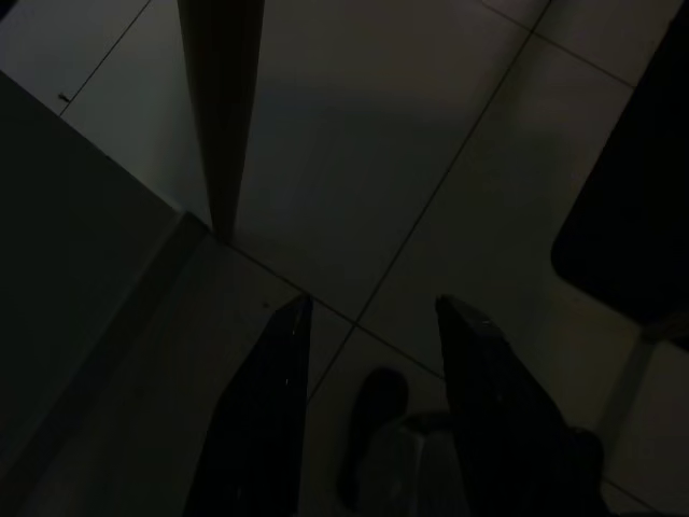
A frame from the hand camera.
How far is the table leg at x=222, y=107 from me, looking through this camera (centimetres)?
I'd estimate 30.9 centimetres.
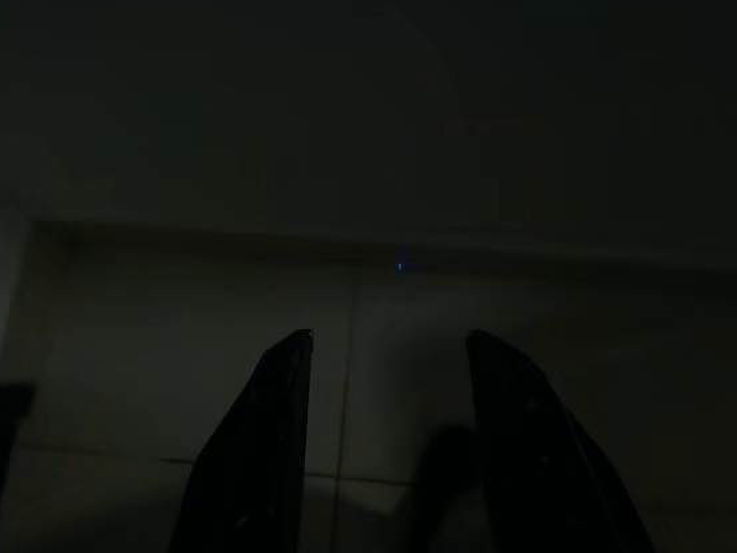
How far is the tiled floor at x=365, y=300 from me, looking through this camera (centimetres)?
I'd estimate 66.8 centimetres.
